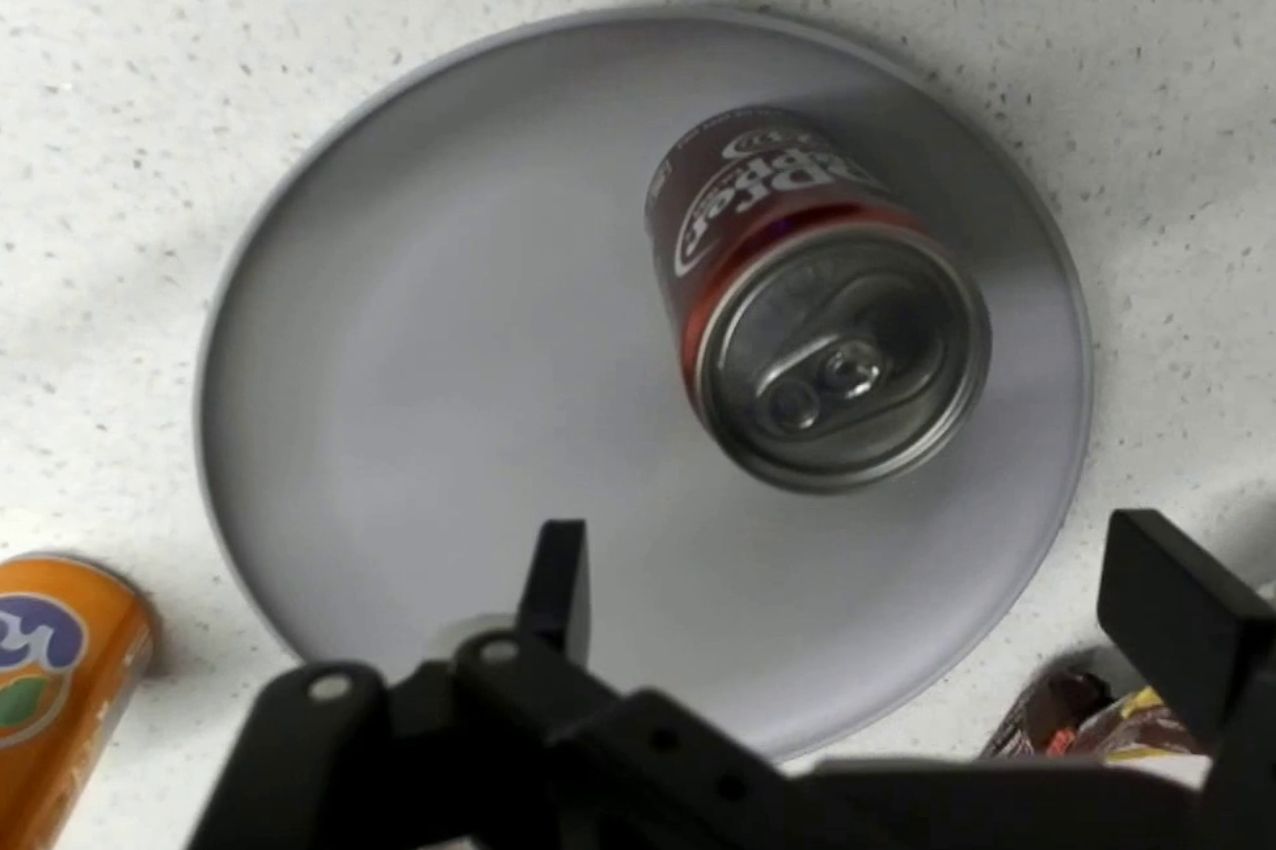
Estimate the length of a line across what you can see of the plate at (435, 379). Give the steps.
Physical span ≈ 25.4 cm
Edges: (232, 271), (1084, 453)
Apparent span = √((1084 − 232)² + (453 − 271)²) = 871 px
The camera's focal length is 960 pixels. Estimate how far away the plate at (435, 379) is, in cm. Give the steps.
Depth = focal length × physical span / apparent span = 960 × 25.4 / 871 = 28.0 cm
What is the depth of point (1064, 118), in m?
0.263
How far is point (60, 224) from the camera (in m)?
0.249
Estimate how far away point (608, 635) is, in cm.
33.2
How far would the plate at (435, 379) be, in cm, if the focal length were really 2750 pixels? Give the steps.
Depth = focal length × physical span / apparent span = 2750 × 25.4 / 871 = 80.2 cm
